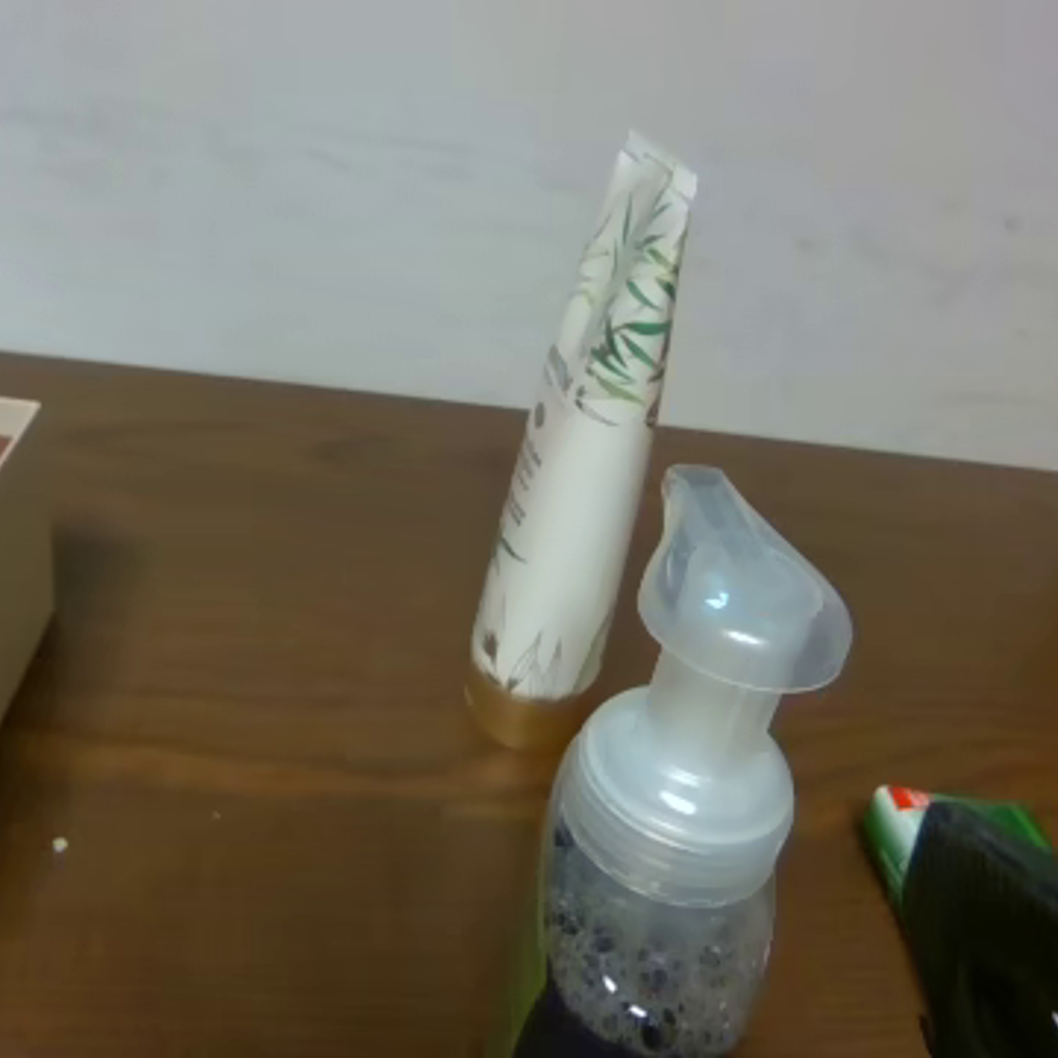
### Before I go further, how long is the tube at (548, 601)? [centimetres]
21cm

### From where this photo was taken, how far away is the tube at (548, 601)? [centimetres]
32cm

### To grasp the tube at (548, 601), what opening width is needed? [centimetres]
4cm

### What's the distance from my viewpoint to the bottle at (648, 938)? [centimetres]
17cm

